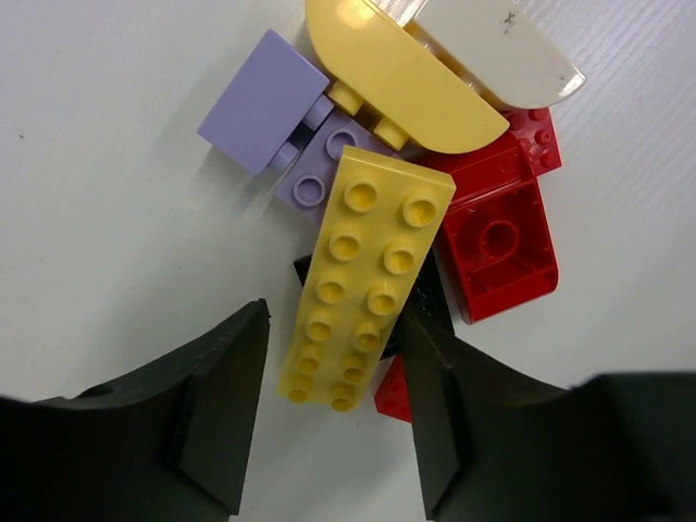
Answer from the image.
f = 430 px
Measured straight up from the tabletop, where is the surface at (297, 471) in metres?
0.000 m
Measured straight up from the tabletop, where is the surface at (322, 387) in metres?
0.019 m
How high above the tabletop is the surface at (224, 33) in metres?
0.000 m
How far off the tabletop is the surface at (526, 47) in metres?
0.031 m
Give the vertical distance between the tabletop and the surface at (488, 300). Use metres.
0.021 m
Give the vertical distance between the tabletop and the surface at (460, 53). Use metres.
0.031 m
